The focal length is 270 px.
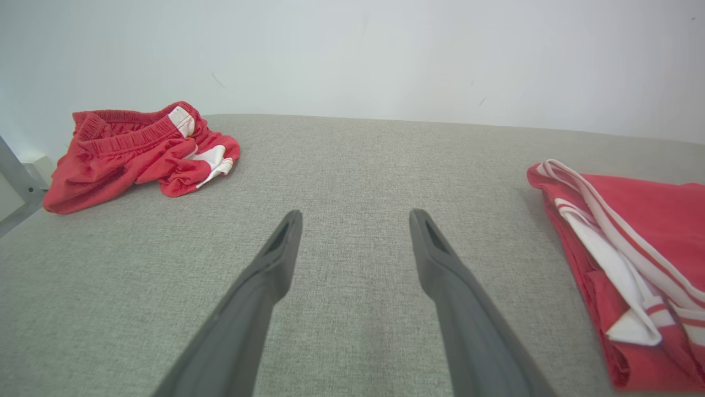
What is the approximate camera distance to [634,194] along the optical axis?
0.221m

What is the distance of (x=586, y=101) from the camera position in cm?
56.9

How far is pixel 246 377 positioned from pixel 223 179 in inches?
9.90

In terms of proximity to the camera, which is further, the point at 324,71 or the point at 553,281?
the point at 324,71

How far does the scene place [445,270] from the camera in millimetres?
78

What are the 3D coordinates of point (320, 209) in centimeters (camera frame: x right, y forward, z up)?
(-2.8, 24.2, 0.2)

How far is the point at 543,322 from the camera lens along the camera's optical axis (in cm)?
17.2

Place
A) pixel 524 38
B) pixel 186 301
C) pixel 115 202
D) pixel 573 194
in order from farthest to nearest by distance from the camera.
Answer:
pixel 524 38 > pixel 115 202 > pixel 573 194 > pixel 186 301

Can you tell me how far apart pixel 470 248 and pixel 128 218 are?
0.986ft

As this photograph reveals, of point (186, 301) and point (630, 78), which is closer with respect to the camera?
point (186, 301)

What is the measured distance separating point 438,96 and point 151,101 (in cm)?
65.8

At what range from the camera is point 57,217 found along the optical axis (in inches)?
9.52

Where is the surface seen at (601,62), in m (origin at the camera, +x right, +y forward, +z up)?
(0.520, 0.522, 0.309)

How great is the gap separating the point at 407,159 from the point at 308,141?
0.131 meters

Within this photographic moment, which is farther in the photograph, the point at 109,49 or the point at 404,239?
the point at 109,49

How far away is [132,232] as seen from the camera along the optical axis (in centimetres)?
22.3

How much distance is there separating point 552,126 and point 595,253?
22.05 inches

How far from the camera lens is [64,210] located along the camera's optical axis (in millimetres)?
244

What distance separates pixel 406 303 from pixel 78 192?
311 millimetres

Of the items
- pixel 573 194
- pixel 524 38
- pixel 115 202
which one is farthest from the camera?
pixel 524 38

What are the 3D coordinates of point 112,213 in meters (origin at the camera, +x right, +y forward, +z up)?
(-0.225, 0.243, -0.002)

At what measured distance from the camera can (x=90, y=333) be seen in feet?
0.531

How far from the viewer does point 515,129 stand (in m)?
0.422
